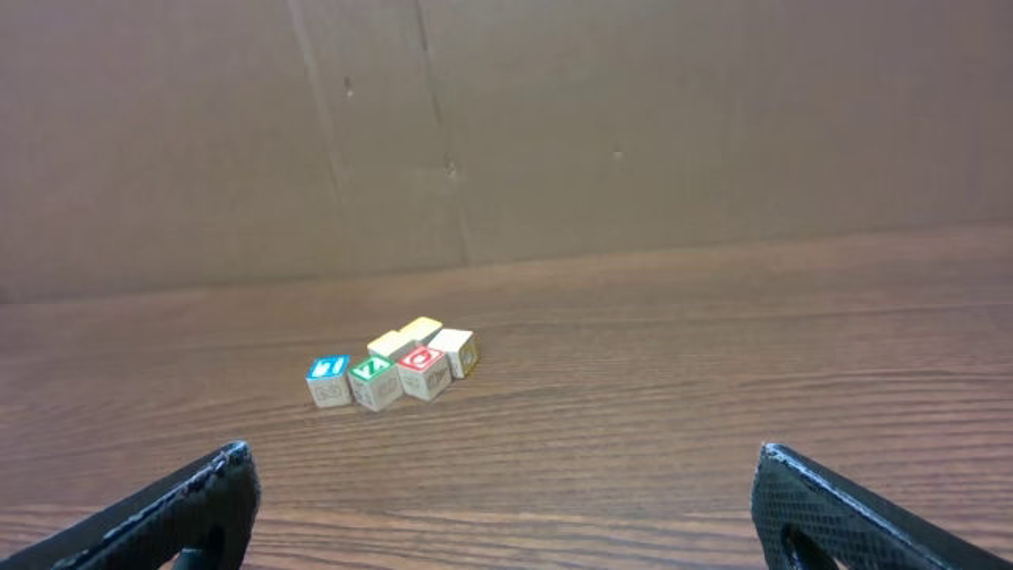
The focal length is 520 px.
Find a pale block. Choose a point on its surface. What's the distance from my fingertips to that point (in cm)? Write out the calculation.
Where the fingertips would meet: at (501, 471), depth ≈ 9.5 cm
Pale block: at (374, 379), depth ≈ 40.6 cm
Forward = object depth - fingertip depth = 40.6 - 9.5 = 31.1 cm
Right of the fingertips ≈ -10.1 cm
Down from the fingertips ≈ 4.1 cm
Distance = √(forward² + right² + down²) = √(31.1² + (-10.1)² + 4.1²) = 33.0 cm
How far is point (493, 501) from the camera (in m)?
0.317
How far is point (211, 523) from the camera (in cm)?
8.1
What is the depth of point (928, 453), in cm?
29.7
